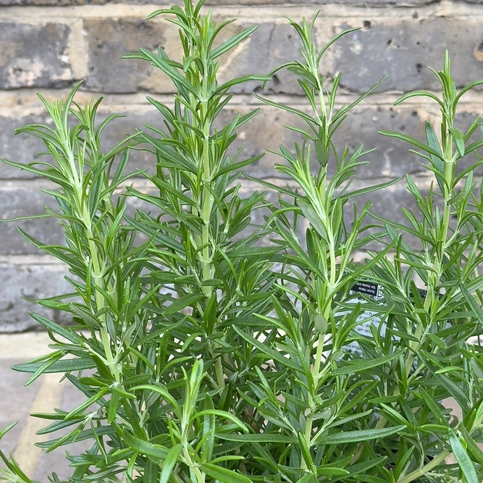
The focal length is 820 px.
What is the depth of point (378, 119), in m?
0.867
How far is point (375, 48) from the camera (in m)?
0.845
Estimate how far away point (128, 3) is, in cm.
83.4
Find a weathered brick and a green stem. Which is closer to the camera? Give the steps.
Weathered brick: at (166, 35), depth ≈ 84.1 cm
Green stem: at (98, 284), depth ≈ 40.8 cm
Compare the depths: 40.8 < 84.1
Closer: green stem
